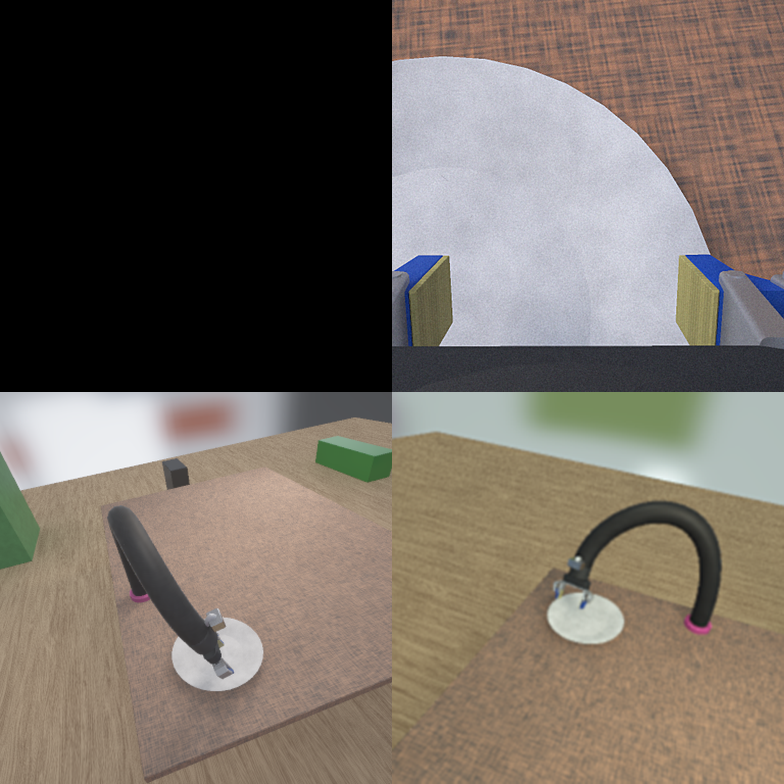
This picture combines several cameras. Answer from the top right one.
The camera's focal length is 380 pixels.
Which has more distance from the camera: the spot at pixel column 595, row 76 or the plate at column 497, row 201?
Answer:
The spot at pixel column 595, row 76 sits farther back.
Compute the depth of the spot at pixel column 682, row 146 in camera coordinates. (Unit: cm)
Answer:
Approximately 20.5 cm.
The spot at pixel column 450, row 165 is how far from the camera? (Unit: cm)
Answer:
I'd say 18.8 cm.
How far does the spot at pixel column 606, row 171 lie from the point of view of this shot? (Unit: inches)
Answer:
7.1 in, roughly.
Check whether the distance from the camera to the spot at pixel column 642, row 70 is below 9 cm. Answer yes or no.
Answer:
No
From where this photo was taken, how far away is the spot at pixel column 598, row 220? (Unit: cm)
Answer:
Approximately 18.0 cm.
